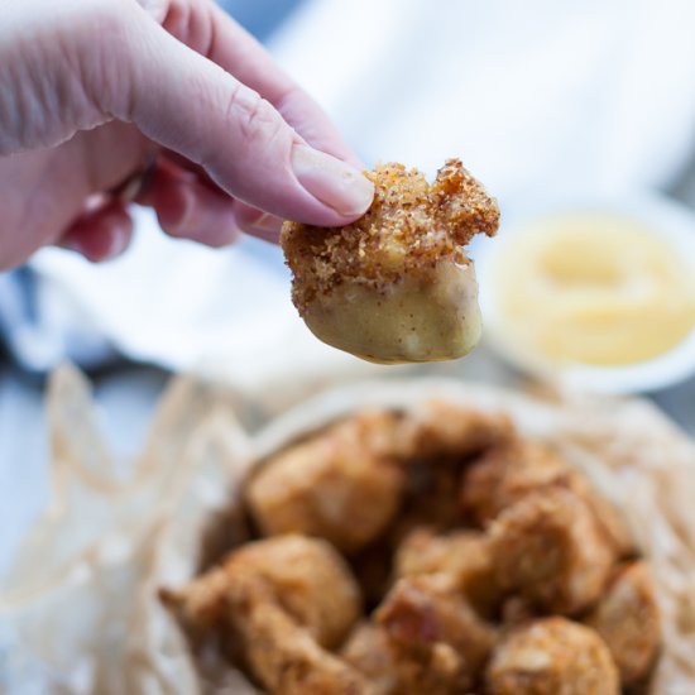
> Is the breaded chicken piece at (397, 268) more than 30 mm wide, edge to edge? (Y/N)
Y
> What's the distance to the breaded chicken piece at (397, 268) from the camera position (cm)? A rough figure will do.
28 cm
